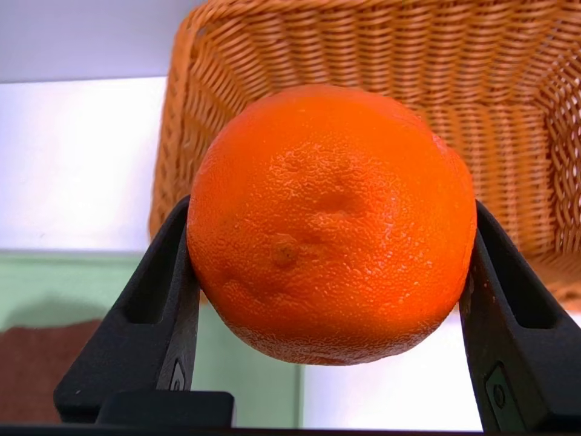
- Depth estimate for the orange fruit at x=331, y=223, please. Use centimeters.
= 8
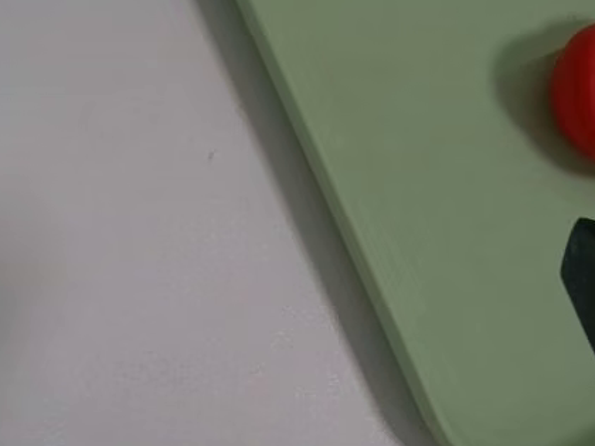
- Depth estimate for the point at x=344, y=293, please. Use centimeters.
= 25
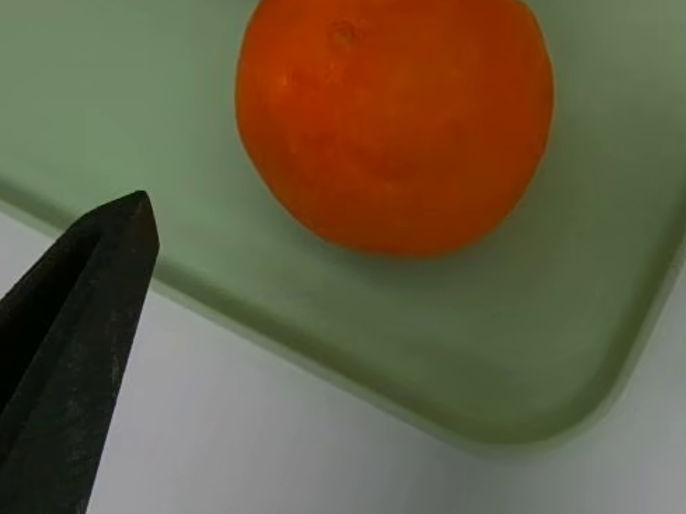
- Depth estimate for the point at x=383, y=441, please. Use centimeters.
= 25
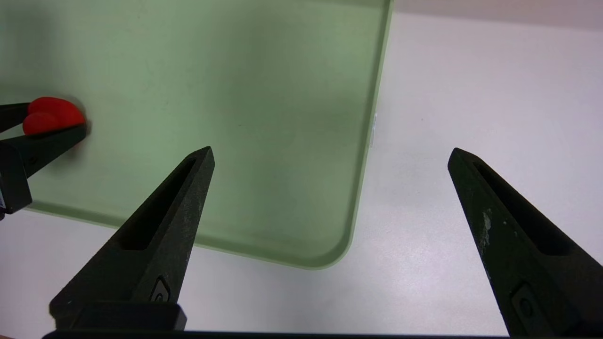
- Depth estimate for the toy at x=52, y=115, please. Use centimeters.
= 26
